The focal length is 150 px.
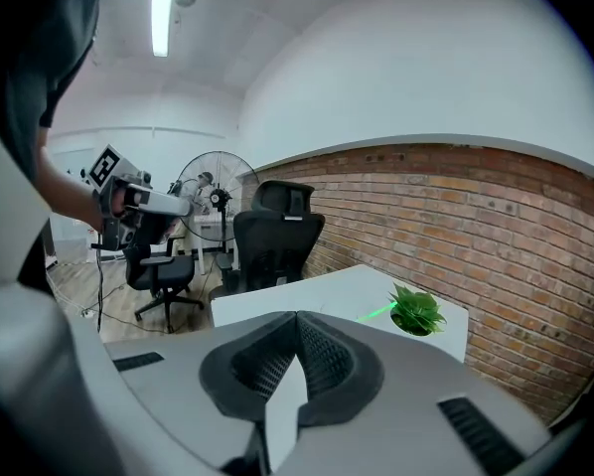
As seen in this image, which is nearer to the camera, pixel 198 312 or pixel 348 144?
pixel 348 144

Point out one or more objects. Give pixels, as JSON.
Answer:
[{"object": "brick wall", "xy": [494, 237]}]

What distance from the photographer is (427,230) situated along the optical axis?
57.3 centimetres

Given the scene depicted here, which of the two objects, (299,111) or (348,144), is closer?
(348,144)

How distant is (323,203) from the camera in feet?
3.570

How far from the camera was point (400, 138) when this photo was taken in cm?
54.2

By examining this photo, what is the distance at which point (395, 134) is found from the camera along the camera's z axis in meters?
0.531

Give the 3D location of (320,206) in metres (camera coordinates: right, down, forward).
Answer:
(0.176, -0.240, 1.114)

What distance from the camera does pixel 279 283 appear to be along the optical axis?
0.845m

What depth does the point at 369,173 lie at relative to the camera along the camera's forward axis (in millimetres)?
792

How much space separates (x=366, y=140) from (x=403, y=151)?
20.5 centimetres

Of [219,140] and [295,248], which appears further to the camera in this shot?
[219,140]

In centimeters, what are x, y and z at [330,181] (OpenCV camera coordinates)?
(23.7, -40.5, 102.5)

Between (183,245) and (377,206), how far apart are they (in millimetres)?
2785

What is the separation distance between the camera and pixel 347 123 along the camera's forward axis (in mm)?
718

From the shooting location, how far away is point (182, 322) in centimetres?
102.1

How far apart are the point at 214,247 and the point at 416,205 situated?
2789mm

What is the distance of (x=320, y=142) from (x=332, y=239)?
0.667 meters
